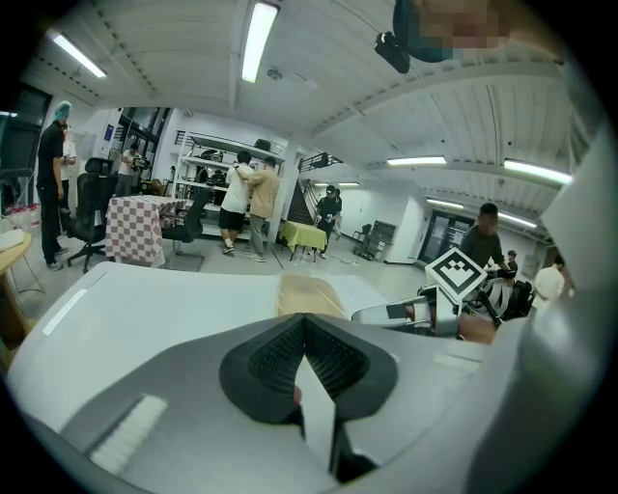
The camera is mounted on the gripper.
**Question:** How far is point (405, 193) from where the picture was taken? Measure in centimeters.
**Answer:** The depth is 414.2cm.

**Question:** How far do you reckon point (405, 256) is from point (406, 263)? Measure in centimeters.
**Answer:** Best guess: 68.4cm.

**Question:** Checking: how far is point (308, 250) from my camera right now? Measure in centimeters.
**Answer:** 365.5cm, roughly.

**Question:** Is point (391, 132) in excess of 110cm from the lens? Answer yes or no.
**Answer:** Yes

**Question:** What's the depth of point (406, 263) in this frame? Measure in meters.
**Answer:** The depth is 5.432m.

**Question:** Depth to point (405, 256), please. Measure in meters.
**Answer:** Maybe 5.005m.

